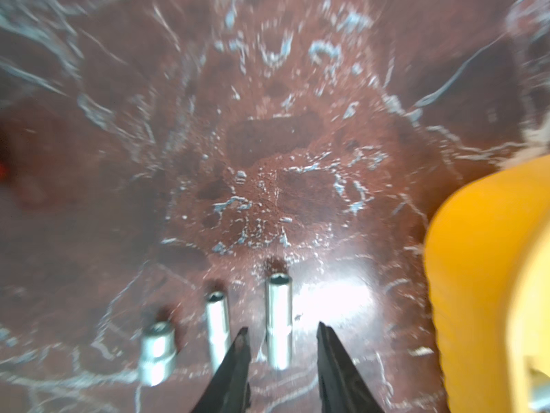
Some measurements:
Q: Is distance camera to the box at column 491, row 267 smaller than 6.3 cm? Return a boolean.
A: false
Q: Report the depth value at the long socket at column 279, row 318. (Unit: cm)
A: 13 cm
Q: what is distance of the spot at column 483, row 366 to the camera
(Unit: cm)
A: 9 cm
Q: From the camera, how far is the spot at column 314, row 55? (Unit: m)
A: 0.12 m
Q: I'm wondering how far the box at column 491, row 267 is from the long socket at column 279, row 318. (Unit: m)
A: 0.10 m
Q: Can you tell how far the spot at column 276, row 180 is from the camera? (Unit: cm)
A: 13 cm
